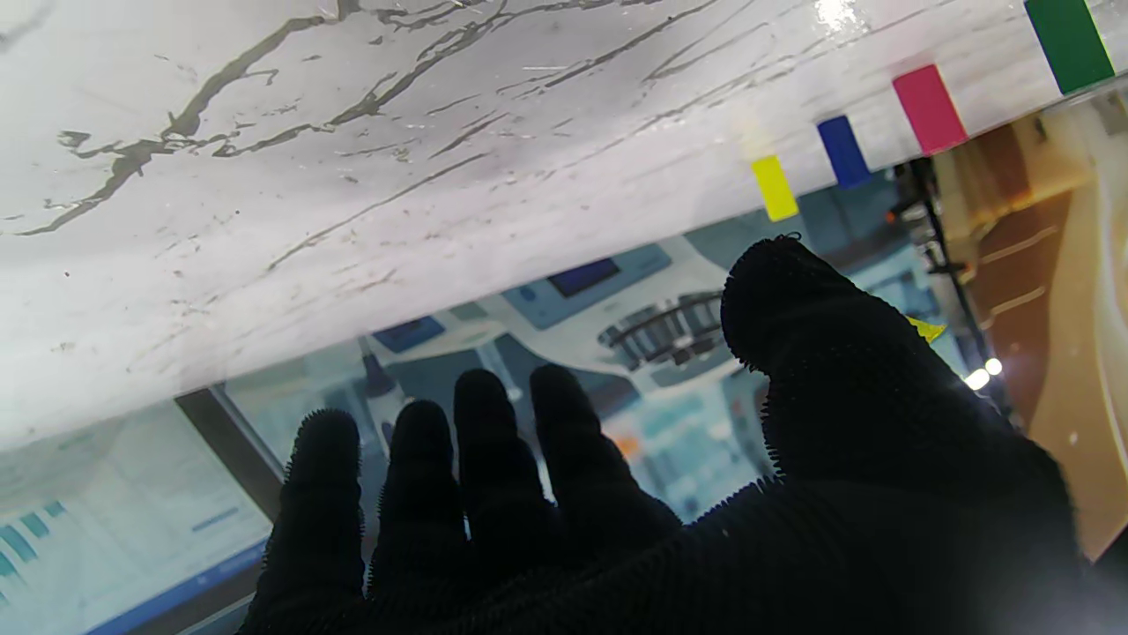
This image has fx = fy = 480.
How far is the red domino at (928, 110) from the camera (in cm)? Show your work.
True size ≈ 2.3 cm
Edges: (909, 119), (951, 100)
Size in pixels = √((951 - 909)² + (119 - 100)²) = 46 px
Distance = focal length × true size / size in pixels = 480 × 2.3 / 46 = 24.0 cm
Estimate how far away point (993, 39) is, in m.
0.22
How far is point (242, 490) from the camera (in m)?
0.55
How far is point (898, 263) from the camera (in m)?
1.05
